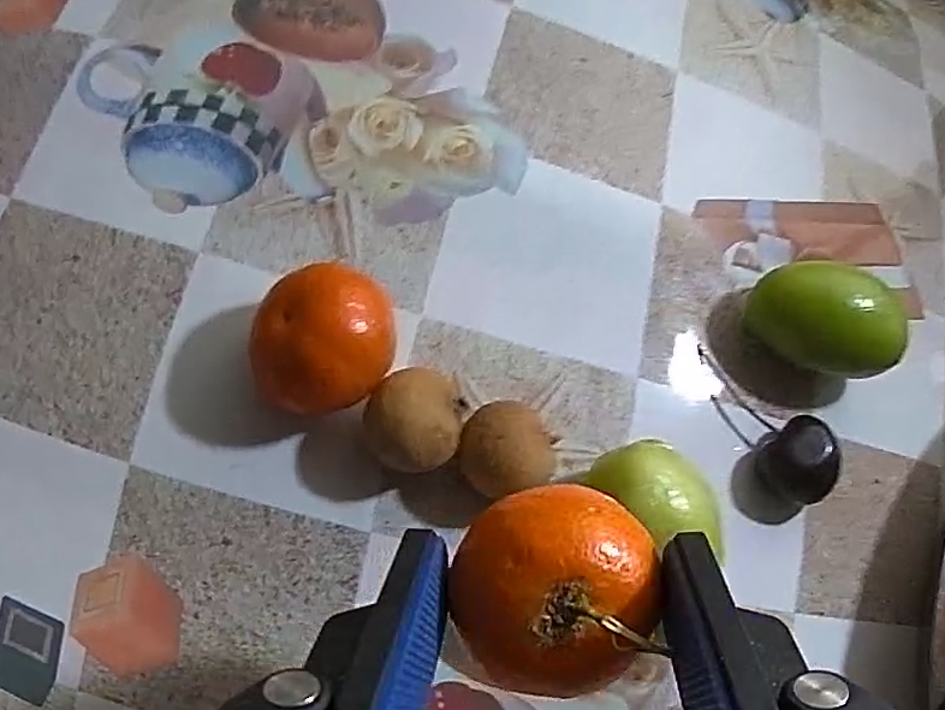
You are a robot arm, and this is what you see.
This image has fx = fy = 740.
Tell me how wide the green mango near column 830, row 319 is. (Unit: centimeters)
3.5
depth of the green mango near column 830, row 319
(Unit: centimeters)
21.5
